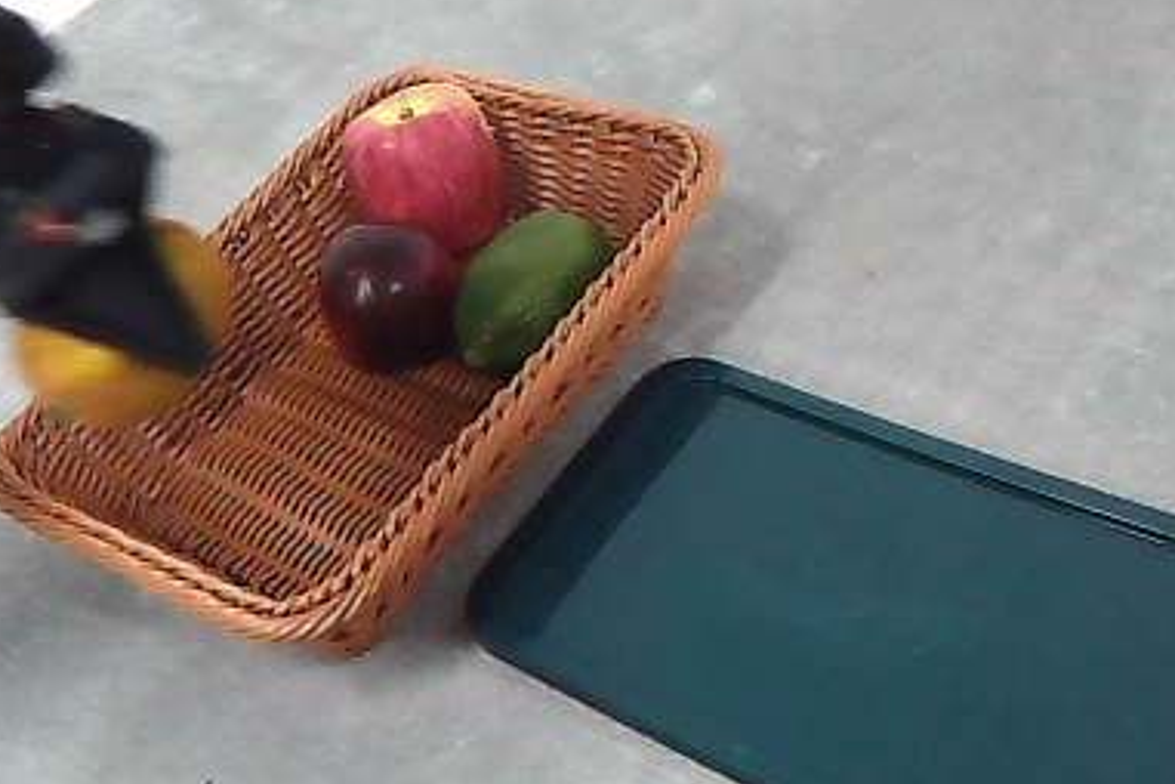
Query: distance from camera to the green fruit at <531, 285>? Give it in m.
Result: About 0.553m from the camera.
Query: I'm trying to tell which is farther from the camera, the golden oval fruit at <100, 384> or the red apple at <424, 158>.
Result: The red apple is deeper.
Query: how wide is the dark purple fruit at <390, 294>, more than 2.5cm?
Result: Yep.
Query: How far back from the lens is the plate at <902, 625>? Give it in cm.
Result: It's 49.0cm away.
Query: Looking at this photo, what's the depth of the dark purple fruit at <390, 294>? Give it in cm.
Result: Approximately 56.6cm.
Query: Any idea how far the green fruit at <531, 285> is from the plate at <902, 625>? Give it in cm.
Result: About 19.8cm apart.
